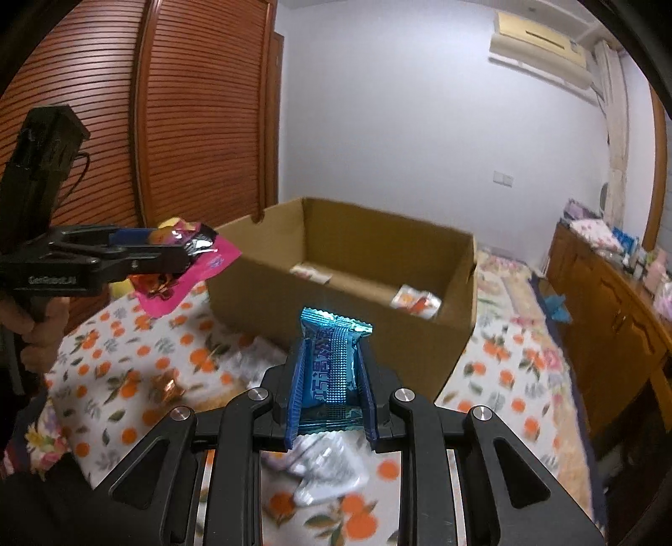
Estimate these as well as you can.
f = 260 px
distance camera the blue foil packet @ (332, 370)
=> 10.4 centimeters
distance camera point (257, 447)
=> 6.3 centimeters
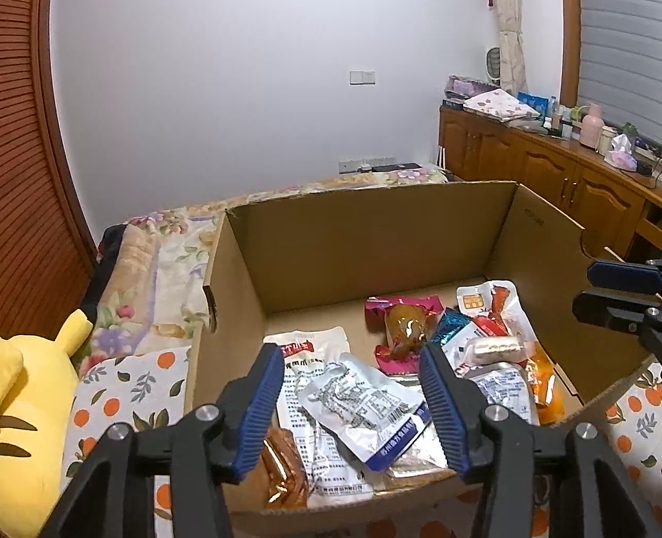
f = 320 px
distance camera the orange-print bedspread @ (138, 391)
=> 24.8 centimeters
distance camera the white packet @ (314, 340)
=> 28.6 centimeters
